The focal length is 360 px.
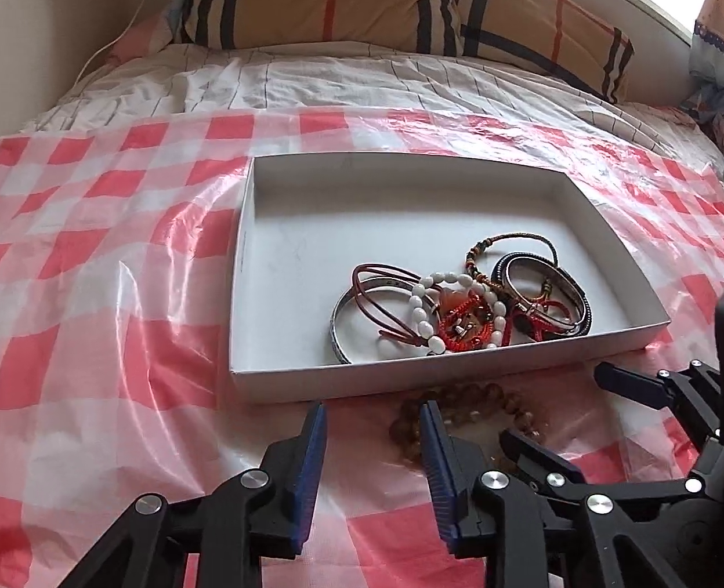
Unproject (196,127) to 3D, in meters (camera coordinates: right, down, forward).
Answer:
(-0.204, -0.210, 0.376)

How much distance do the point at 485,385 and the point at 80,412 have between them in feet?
0.695

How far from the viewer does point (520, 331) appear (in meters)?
0.207

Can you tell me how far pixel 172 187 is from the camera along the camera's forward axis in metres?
0.290

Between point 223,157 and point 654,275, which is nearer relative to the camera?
point 654,275

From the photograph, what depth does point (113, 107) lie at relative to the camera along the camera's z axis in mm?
410

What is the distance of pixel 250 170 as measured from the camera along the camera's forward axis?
0.241 meters

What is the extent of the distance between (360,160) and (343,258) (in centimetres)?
8.9

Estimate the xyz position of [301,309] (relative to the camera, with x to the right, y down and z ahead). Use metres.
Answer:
(-0.036, 0.009, 0.208)

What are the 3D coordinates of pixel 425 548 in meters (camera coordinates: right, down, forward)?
(0.028, 0.110, 0.126)

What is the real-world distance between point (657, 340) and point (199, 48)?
92.7 cm

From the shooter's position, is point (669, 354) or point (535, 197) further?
point (535, 197)

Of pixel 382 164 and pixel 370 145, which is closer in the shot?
pixel 382 164

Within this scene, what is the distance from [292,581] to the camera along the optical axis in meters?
0.104

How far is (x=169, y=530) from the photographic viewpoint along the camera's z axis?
60mm

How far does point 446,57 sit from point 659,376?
743 mm

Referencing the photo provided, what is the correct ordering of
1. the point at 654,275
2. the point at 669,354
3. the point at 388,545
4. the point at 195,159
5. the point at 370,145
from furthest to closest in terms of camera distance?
1. the point at 370,145
2. the point at 195,159
3. the point at 654,275
4. the point at 669,354
5. the point at 388,545

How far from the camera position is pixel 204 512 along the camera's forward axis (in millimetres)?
68

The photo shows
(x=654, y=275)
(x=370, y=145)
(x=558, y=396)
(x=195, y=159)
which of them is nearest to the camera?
(x=558, y=396)

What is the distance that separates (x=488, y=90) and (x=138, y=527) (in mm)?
745

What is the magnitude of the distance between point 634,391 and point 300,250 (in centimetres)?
23.3

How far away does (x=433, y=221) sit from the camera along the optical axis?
272 millimetres

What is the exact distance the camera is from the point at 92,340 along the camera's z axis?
153 mm
